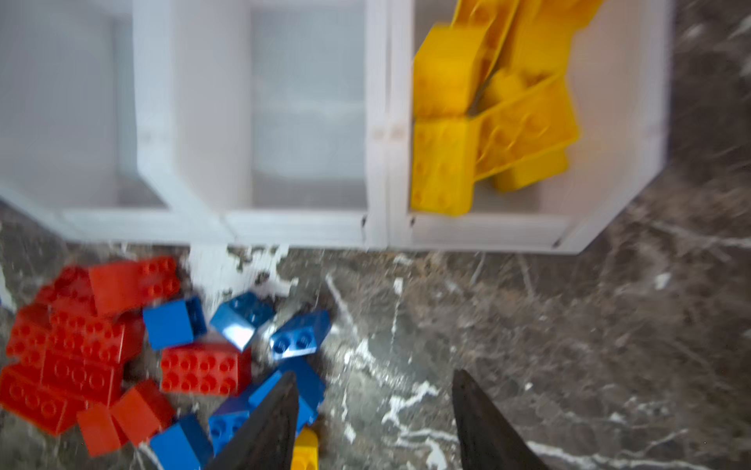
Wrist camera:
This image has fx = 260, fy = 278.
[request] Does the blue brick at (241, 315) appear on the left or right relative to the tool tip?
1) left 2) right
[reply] 1
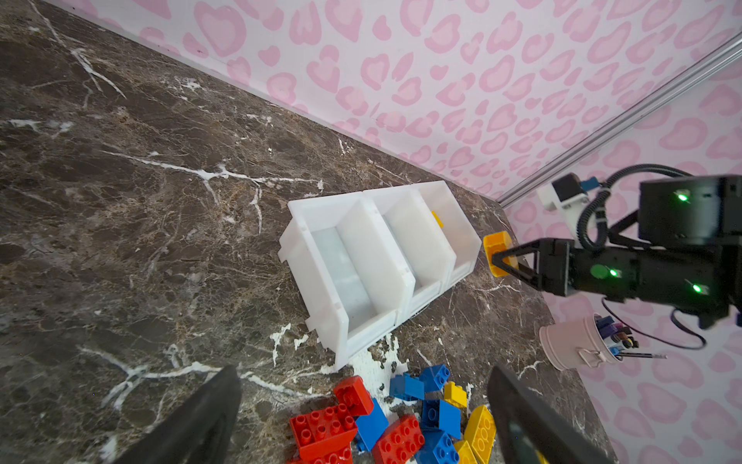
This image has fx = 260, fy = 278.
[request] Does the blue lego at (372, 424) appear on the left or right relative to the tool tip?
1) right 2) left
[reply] 1
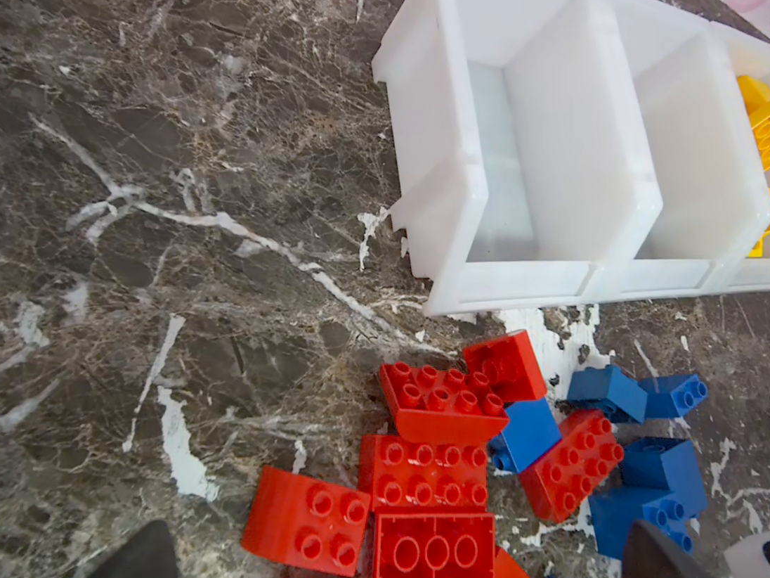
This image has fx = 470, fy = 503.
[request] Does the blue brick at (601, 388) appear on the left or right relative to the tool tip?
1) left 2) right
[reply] 2
